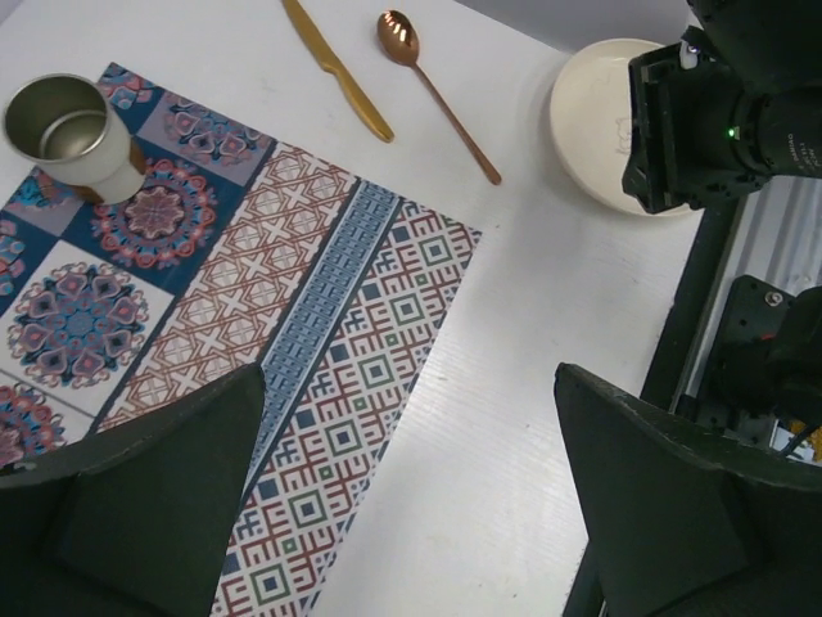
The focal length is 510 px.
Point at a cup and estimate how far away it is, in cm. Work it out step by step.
Position in the image: (61, 122)
Edge pixels: (51, 177), (107, 101)
Size in the image = sqrt((107 - 51)**2 + (177 - 101)**2) = 94 px
Actual size ~ 7.4 cm
Depth = focal length * actual size / size in the image = 510 * 7.4 / 94 = 40.1 cm
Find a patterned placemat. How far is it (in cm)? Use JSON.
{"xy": [252, 251], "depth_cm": 45.0}
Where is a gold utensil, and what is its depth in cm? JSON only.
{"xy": [326, 58], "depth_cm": 50.2}
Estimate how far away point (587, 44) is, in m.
0.550
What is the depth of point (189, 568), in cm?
10.0
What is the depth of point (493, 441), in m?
0.433
